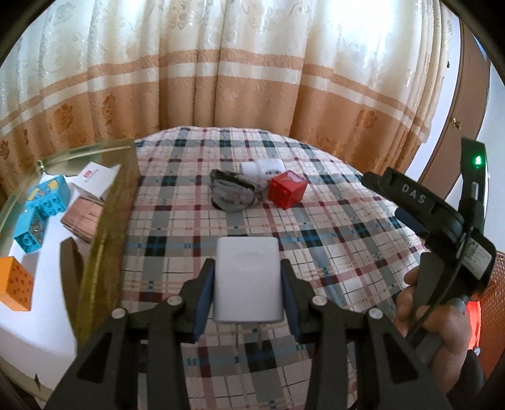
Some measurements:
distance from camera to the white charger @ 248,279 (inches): 3.9
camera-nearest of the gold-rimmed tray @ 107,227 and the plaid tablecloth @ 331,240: gold-rimmed tray
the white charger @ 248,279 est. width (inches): 1.4
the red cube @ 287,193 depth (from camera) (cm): 21.8
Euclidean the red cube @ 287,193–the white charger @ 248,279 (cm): 14.1
